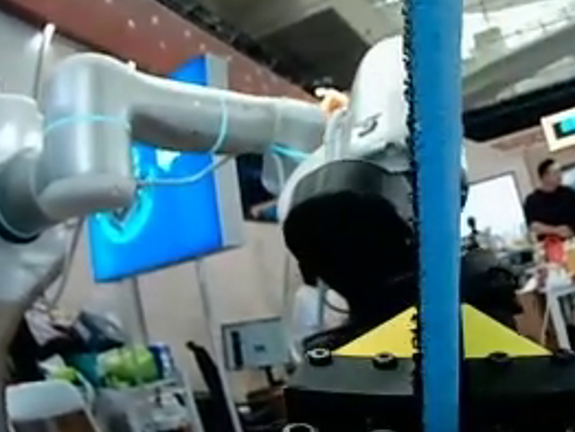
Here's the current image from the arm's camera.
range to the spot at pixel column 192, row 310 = 327 cm
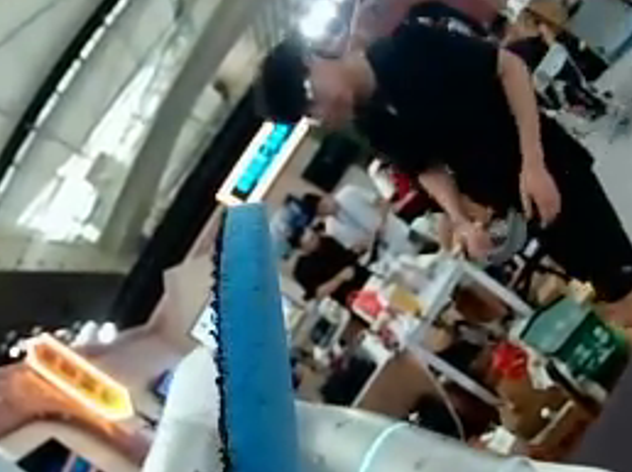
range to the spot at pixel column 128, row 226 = 619 cm
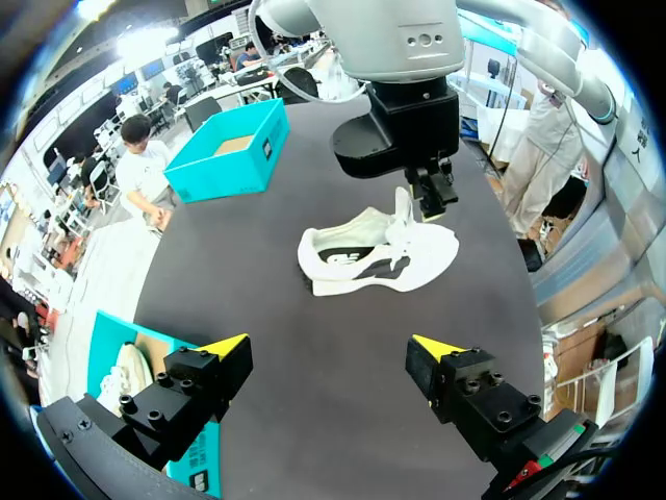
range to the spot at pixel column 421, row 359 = 9 cm
